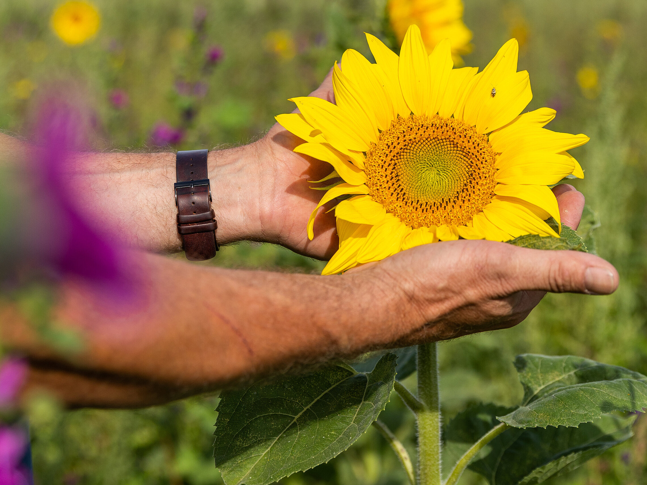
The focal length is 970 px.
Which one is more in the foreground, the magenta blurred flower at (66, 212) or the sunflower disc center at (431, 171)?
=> magenta blurred flower
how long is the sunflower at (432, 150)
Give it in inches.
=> 7.0
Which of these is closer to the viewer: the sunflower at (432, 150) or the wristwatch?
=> sunflower
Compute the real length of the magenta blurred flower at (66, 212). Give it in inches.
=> 2.2
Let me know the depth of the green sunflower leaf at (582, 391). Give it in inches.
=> 20.4
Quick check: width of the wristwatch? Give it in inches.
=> 0.9
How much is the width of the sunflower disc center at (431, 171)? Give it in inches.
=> 3.0
